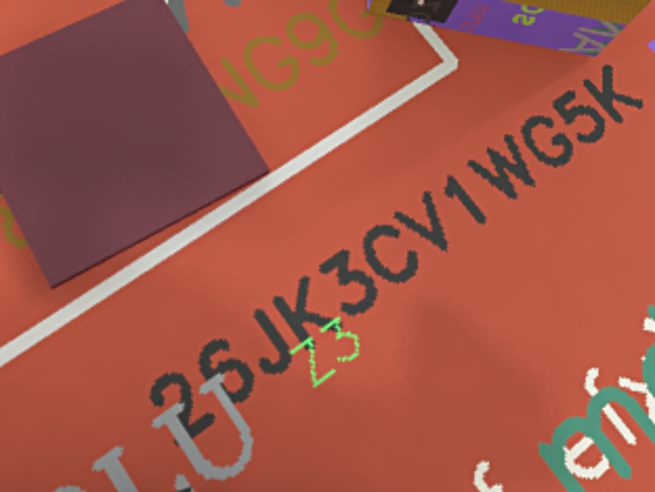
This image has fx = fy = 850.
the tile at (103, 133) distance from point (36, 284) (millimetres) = 37
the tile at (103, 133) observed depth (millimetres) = 192
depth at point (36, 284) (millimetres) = 183
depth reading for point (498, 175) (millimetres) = 209
